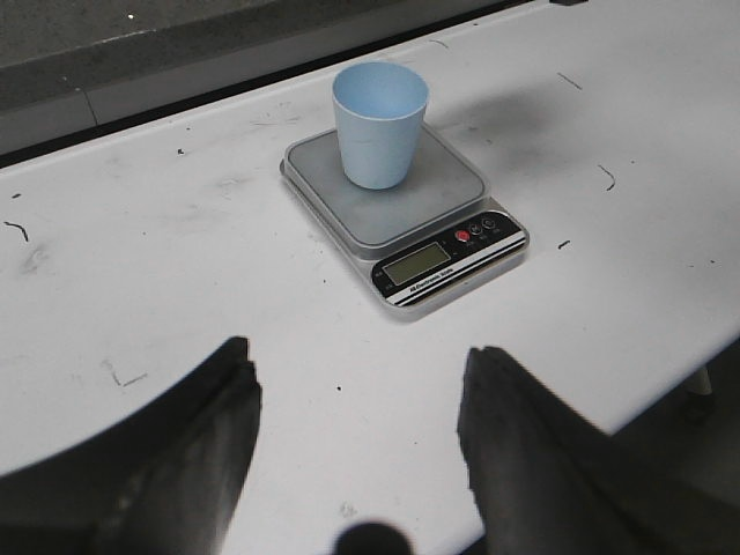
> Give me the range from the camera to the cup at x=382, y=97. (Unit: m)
Around 0.47 meters.
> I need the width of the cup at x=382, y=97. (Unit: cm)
Around 6 centimeters across.
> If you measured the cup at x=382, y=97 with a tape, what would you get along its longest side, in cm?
I'd guess 10 centimeters.
